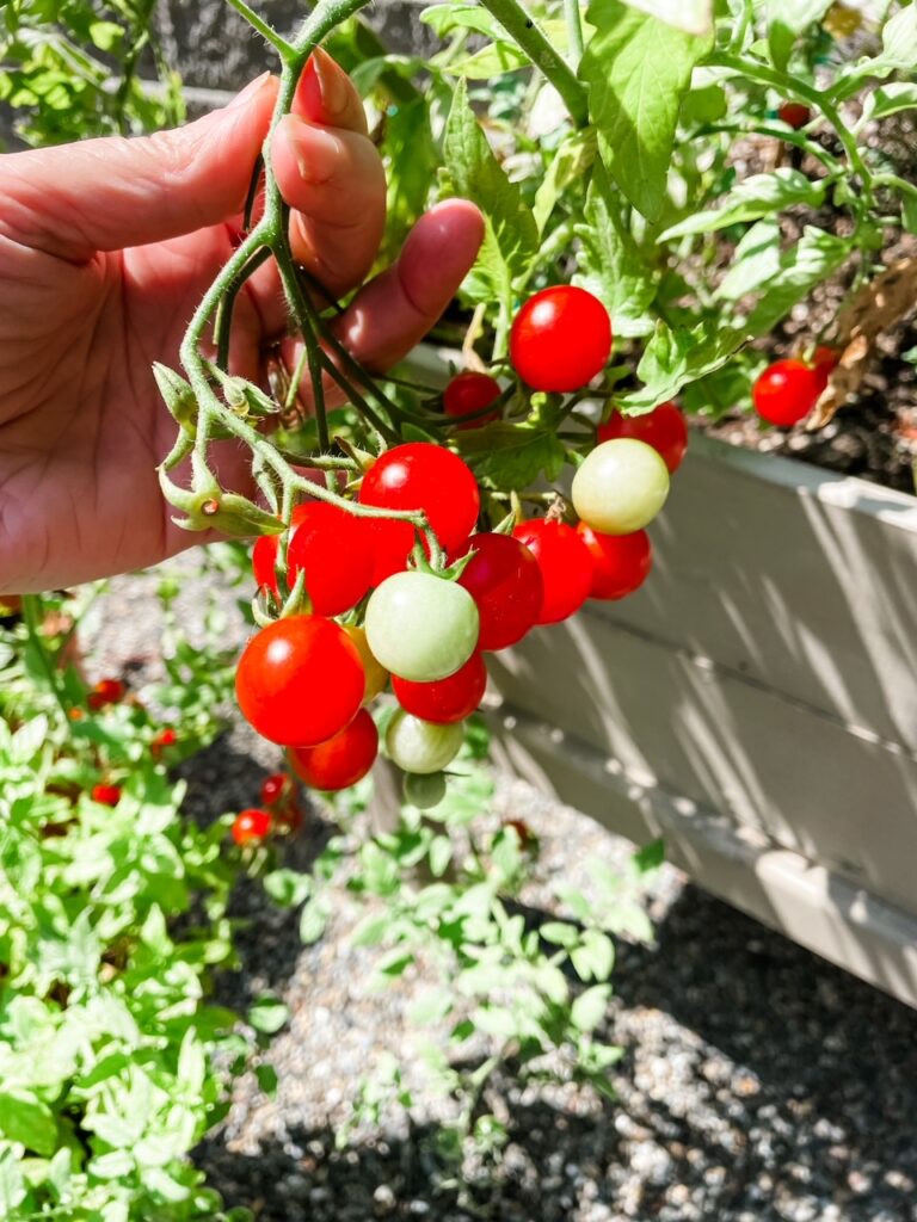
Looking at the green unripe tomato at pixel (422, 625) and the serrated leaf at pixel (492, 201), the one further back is the serrated leaf.
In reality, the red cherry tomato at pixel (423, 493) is 1.0 inches wide.
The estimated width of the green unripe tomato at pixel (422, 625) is 0.9 inches.
